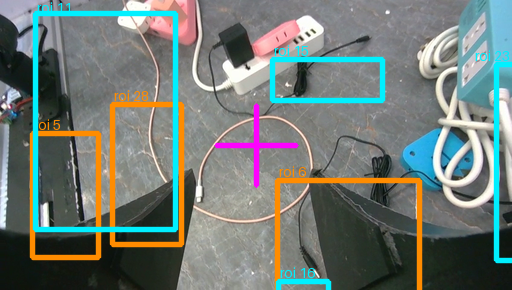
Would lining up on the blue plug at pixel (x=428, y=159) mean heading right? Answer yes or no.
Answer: yes
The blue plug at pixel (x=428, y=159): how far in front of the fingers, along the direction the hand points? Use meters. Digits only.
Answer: 0.088
